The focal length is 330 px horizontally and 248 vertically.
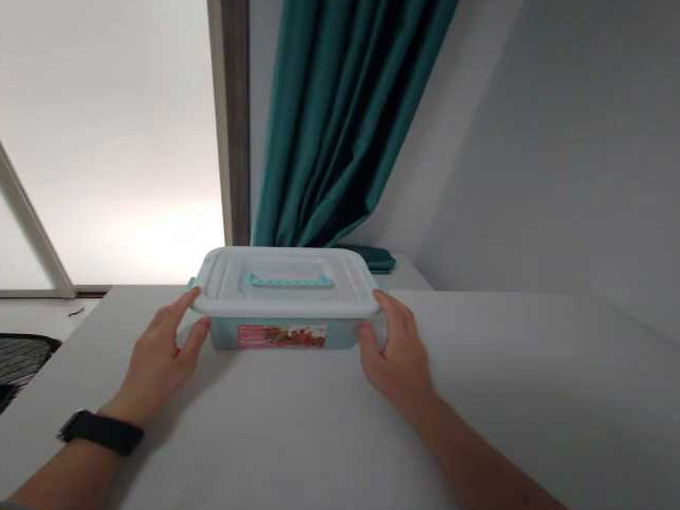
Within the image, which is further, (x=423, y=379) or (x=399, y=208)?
(x=399, y=208)

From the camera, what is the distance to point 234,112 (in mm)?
864

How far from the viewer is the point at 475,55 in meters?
0.931

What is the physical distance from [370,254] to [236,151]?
64.7 centimetres

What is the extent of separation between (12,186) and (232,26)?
3.207ft

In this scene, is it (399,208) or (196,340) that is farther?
(399,208)

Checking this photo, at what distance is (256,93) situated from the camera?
85.1 cm

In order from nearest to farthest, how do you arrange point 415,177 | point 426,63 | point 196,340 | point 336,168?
point 196,340
point 426,63
point 336,168
point 415,177

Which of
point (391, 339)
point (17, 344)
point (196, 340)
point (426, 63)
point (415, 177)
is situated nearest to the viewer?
point (196, 340)

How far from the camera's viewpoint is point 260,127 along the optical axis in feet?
2.989

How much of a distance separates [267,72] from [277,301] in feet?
2.756

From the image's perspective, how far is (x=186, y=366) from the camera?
330mm

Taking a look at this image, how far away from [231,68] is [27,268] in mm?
1327

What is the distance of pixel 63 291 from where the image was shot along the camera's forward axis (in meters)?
1.341

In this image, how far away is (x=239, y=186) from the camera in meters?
1.030

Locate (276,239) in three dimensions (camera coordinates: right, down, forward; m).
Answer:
(-0.213, -0.067, 1.052)

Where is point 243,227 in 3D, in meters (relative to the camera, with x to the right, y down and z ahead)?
(-0.353, -0.131, 1.146)

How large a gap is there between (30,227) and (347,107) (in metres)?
1.275

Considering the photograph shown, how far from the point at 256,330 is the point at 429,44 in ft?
2.818

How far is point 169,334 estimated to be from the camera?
333 mm

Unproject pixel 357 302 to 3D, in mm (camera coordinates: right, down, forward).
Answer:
(18, 77, 412)

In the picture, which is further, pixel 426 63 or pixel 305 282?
pixel 426 63

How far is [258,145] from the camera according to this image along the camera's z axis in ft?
3.136
